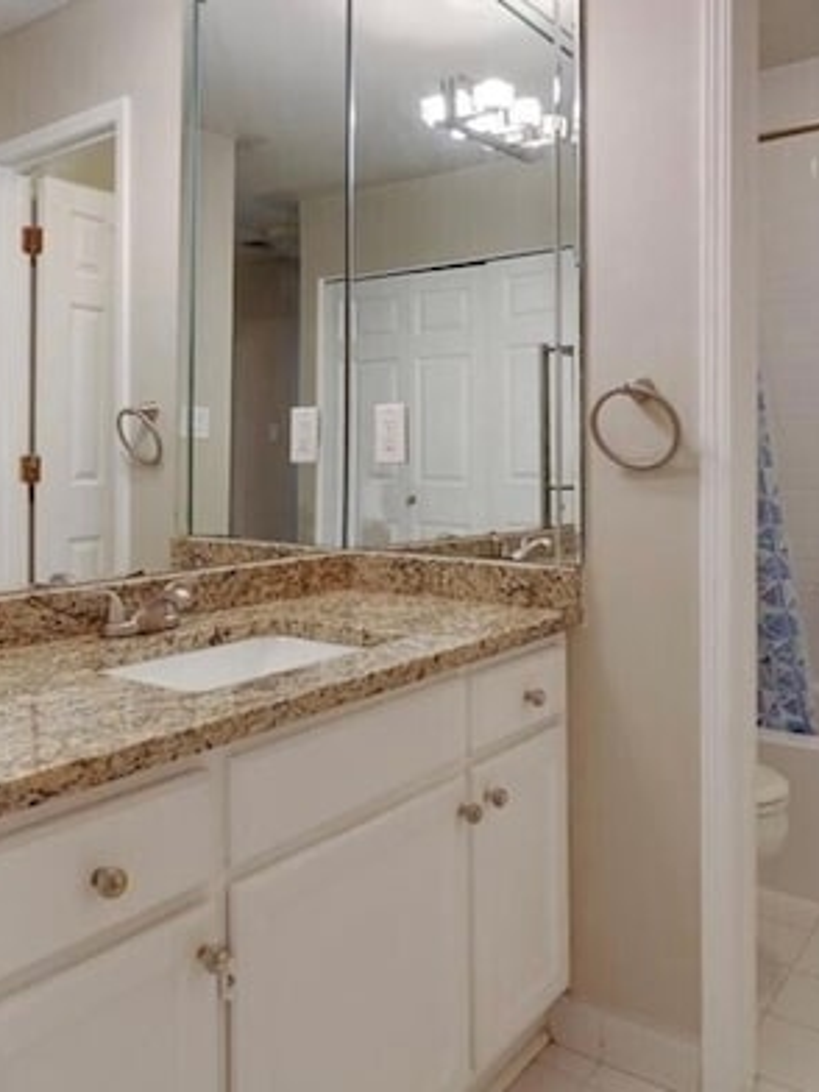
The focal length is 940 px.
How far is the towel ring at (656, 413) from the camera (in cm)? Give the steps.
Endpoints: (586, 425), (682, 425)
Physical span ≈ 17.0 cm
Span in the image = 682 - 586 = 96 px
Distance from the camera = focal length * physical span / span in the image = 940 * 17.0 / 96 = 166.5 cm
